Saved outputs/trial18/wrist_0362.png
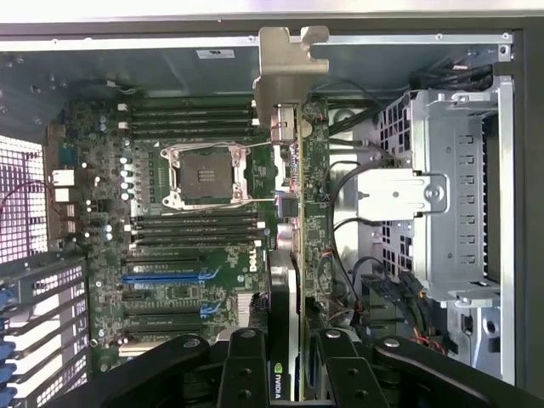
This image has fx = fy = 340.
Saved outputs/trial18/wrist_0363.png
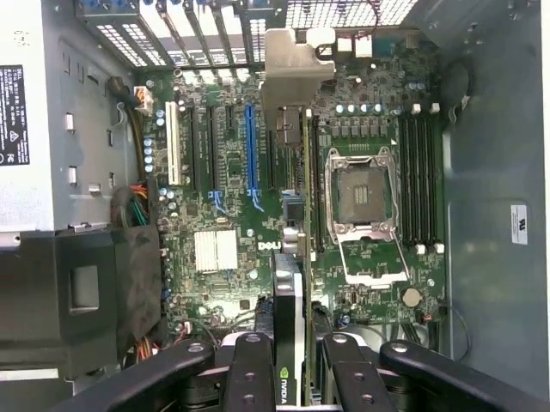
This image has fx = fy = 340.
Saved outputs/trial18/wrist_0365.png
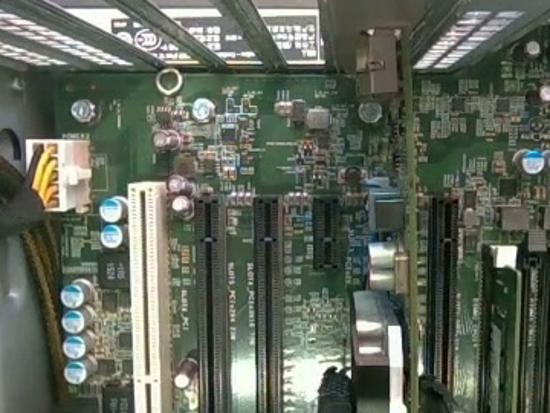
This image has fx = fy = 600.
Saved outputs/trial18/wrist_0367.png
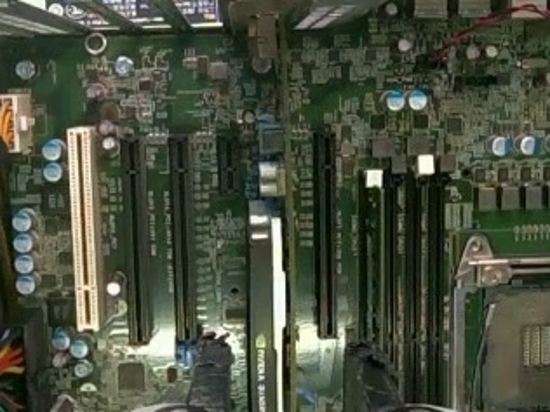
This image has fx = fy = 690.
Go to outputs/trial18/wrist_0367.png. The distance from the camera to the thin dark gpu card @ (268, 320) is 0.232m.
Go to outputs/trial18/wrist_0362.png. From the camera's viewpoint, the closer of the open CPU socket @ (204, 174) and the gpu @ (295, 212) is the gpu.
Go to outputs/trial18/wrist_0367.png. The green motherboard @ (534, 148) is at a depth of 0.298m.
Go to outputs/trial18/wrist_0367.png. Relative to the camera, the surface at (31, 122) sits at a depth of 0.279m.
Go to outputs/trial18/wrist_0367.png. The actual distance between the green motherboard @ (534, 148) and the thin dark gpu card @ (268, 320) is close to 0.146m.
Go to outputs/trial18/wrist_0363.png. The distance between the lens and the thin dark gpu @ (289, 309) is 0.132m.
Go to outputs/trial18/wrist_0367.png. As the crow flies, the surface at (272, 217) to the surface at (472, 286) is 0.120m.
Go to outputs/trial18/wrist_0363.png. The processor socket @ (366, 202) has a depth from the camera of 0.365m.
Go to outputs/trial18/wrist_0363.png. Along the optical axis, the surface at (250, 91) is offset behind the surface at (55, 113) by 0.136m.
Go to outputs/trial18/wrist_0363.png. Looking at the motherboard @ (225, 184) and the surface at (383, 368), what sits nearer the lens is the surface at (383, 368).
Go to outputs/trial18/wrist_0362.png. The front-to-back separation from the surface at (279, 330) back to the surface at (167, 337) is 0.258m.
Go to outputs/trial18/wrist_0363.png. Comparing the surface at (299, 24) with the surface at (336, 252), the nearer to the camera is the surface at (299, 24).
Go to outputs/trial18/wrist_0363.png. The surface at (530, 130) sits 0.233m from the camera.
